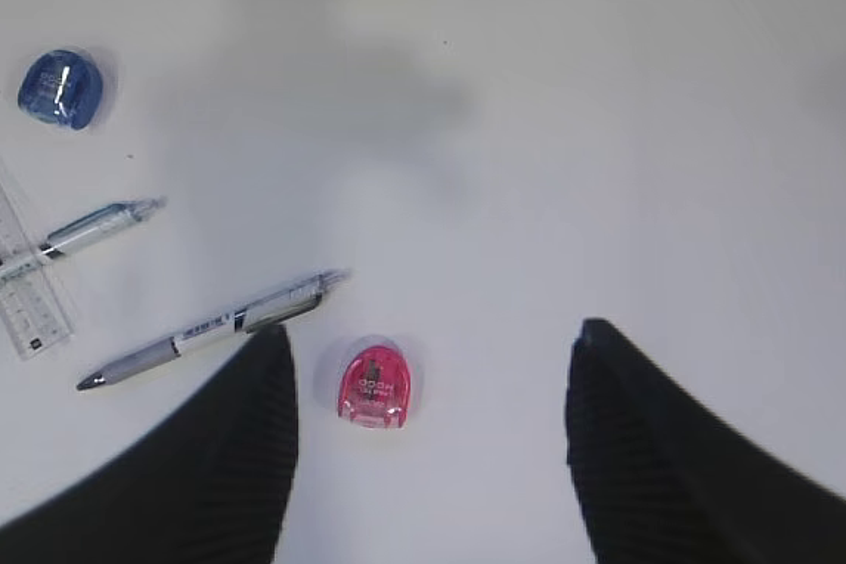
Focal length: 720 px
How far is the pink pencil sharpener at 377,380 in front of your fingers, counting only the gripper's forward direction, in inches? Answer: 8.0 in
I need to know whether the blue pencil sharpener at 62,89 is less than 5 in from the hand's fingertips. Yes or no? Answer: no
In this wrist-cam shot, is the pink pencil sharpener at 377,380 on the left or the right side of the fingers? Answer: left
how far left or right do the fingers have to go to be in line with the blue-grey pen at 301,298
Use inches. Answer: left 2.5 in
how far is the blue-grey pen at 301,298 in front of gripper along the direction its pointing
Use inches. Answer: 9.2 in
In the wrist cam, what up/down offset separates the end effector's pointing axis from the pink pencil sharpener at 377,380, in inches? Answer: down 6.8 in
